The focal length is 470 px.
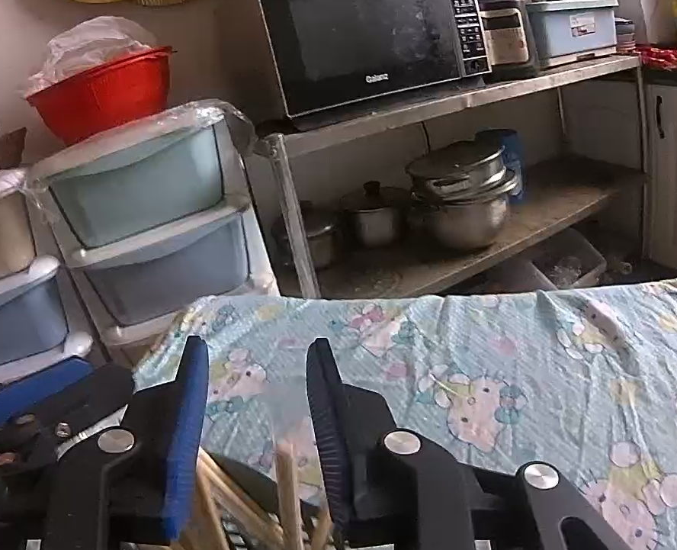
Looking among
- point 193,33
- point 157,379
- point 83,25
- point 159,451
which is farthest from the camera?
point 193,33

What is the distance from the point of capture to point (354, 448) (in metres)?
0.080

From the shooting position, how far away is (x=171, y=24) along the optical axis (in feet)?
2.956

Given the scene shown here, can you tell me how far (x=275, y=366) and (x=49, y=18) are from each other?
2.926 feet

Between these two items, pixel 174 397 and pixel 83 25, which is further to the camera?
pixel 83 25

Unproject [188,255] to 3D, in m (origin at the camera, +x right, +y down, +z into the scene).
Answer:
(-0.250, -0.031, 0.758)

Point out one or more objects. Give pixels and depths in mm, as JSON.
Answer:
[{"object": "tabletop", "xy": [564, 385], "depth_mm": 421}]

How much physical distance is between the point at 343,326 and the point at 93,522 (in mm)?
553

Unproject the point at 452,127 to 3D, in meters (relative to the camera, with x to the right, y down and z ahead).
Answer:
(0.342, -0.416, 1.291)

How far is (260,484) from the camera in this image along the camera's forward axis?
22.5 cm

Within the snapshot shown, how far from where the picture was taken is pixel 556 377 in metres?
0.433

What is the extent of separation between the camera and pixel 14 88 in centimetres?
79.3

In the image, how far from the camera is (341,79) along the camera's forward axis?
755 millimetres

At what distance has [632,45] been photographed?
1.133 metres

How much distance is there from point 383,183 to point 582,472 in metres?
0.986

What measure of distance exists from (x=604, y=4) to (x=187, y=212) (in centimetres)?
124.6

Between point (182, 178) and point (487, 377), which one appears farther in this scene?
point (182, 178)

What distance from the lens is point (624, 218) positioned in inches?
52.52
